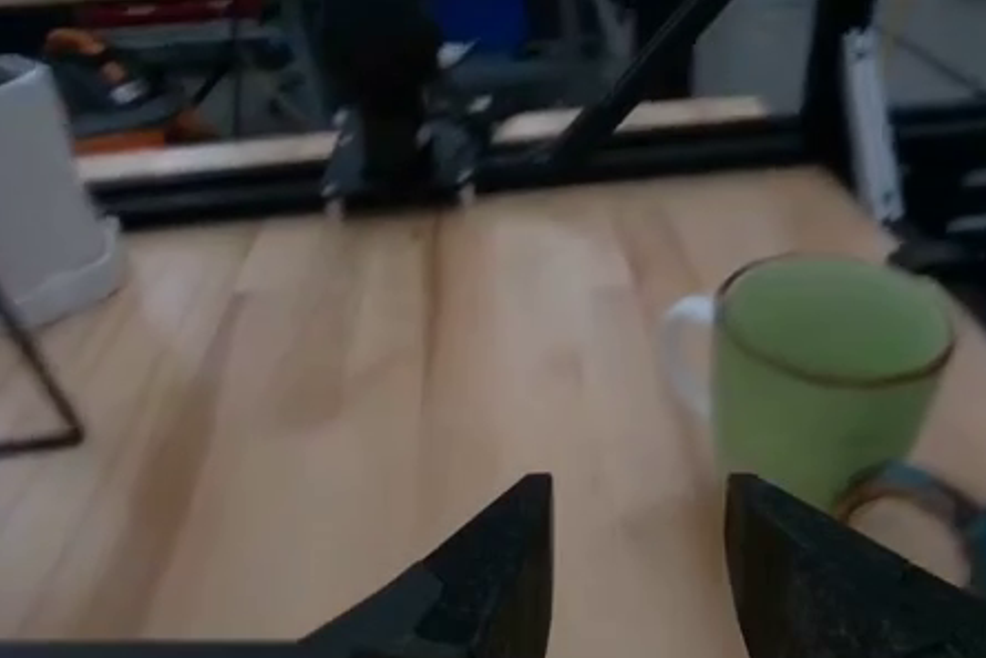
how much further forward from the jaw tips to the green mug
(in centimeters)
20.2

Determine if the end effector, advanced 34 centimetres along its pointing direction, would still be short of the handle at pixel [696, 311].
no

